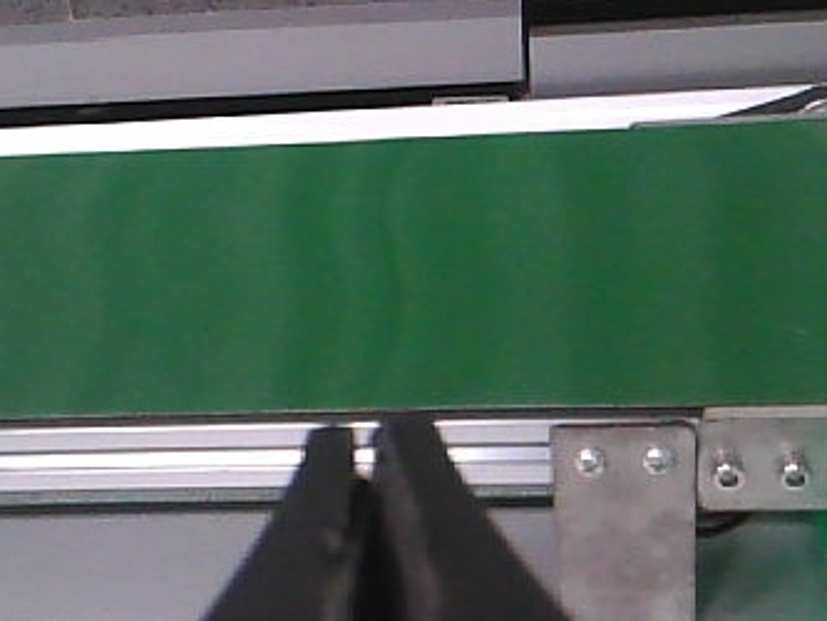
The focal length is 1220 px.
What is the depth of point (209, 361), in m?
0.324
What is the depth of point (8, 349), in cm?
33.8
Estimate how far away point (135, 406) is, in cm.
31.1
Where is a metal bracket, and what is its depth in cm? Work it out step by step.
Position in the image: (624, 475)
Opposite edges: (557, 529), (694, 529)
Size in the image = 694 - 557 = 137 px
Physical size ≈ 3.3 cm
Depth = focal length · physical size / size in the image = 1220 · 3.3 / 137 = 29.4 cm
